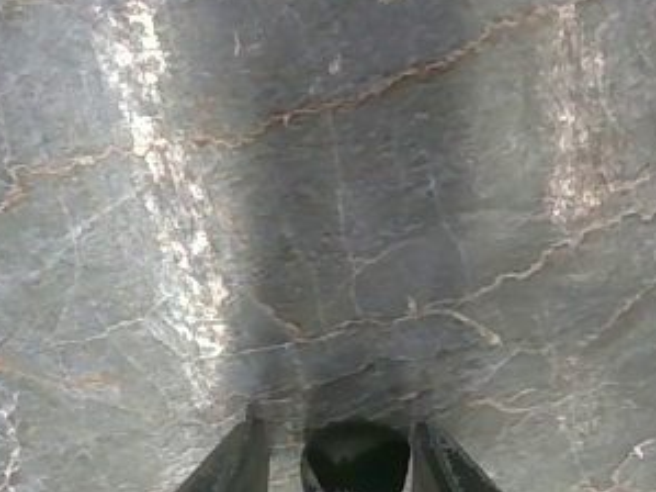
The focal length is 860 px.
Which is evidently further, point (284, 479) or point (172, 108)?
point (284, 479)

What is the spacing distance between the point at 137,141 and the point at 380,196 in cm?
3.8

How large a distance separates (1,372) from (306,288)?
0.056 m

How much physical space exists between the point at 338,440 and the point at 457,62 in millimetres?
66

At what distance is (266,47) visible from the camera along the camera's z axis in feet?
0.415

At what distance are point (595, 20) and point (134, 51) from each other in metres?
0.066

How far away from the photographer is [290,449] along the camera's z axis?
151 mm

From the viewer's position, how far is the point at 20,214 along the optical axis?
5.43 inches

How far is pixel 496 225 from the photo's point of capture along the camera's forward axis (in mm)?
134

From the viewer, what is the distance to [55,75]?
0.426 ft

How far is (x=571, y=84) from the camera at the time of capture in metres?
0.126

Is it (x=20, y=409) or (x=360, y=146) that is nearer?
(x=360, y=146)

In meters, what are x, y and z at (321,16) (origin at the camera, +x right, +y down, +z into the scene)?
(-0.001, -0.032, 0.125)

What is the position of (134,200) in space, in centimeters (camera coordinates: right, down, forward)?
(-3.0, -0.7, 13.6)

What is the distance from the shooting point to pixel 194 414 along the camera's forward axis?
0.149 metres

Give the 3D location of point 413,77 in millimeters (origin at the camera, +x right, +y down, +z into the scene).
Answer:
(12, -24, 127)

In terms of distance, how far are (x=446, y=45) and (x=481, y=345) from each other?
0.049 meters

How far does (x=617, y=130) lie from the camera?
12.8 cm

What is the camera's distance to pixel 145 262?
0.458 feet

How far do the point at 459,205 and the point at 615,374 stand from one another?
0.133 feet

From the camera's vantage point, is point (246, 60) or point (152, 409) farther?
point (152, 409)
